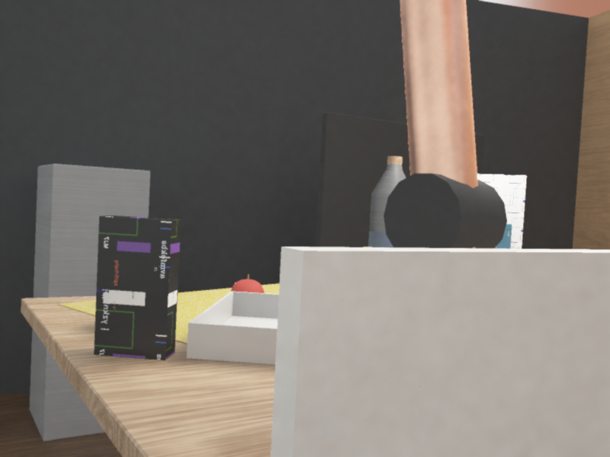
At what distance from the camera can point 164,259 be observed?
77.0cm

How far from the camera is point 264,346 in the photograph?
2.550ft

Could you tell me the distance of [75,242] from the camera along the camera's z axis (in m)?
2.76

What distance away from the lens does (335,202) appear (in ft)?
7.95

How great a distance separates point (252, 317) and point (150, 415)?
49.0 cm

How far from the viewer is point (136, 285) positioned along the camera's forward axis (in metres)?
0.78

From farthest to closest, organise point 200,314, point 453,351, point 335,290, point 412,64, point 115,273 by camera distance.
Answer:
point 200,314, point 115,273, point 412,64, point 453,351, point 335,290

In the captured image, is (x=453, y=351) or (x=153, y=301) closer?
(x=453, y=351)

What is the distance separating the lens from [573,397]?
380 mm

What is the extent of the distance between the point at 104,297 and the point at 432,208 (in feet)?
1.39

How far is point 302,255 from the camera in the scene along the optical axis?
272 millimetres

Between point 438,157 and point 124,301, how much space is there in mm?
426

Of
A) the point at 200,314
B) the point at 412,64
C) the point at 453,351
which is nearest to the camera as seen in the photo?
the point at 453,351

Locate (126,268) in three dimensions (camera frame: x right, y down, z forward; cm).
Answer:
(-22.6, 5.0, 77.6)

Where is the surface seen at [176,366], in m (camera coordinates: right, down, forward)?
(-0.157, 0.169, 0.751)

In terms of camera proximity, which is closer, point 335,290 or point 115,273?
point 335,290

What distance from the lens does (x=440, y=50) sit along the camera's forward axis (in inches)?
28.08

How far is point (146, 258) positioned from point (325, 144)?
1.67 meters

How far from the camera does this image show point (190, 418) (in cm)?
57.8

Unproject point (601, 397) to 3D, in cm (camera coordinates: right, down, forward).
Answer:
(19.0, 10.9, 39.5)

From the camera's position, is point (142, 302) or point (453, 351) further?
point (142, 302)

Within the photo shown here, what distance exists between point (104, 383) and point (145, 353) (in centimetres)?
10.9

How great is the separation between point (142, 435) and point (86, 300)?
701mm
